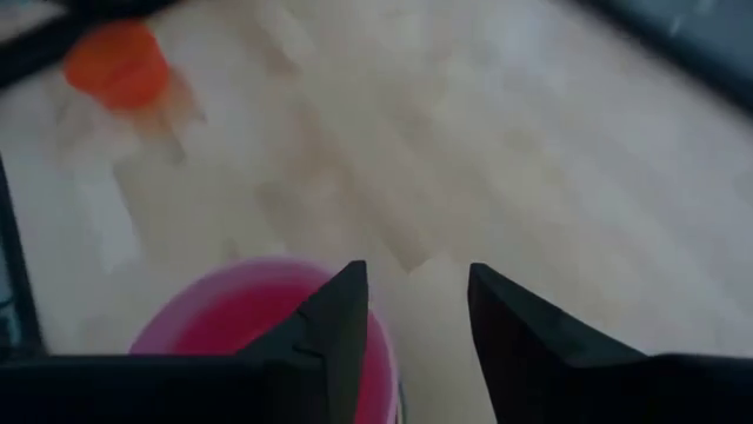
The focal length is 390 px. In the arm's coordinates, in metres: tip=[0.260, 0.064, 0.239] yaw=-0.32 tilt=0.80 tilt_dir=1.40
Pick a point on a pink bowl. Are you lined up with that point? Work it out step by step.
Pink bowl: pixel (247, 296)
Going straight down, the gripper lands at: (437, 356)
Gap right in the image ≈ -0.116 m
Gap up in the image ≈ 0.027 m
Image right, in the arm's axes = (cos(yaw), sin(yaw)) = (cos(-0.32), sin(-0.32)) = (0.949, -0.315)
Image up, in the arm's axes = (-sin(yaw), cos(yaw)) = (0.315, 0.949)
Move = gap right × image right + gap up × image up = -0.116 × (0.949, -0.315) + 0.027 × (0.315, 0.949) = (-0.102, 0.062) m
Target = tip + move = (0.260, 0.064) + (-0.102, 0.062) = (0.158, 0.126) m
Distance to move = √((-0.102)² + 0.062²) = 0.119 m
Lined up (within 0.02 m)? 0.119 ≥ 0.02, so no
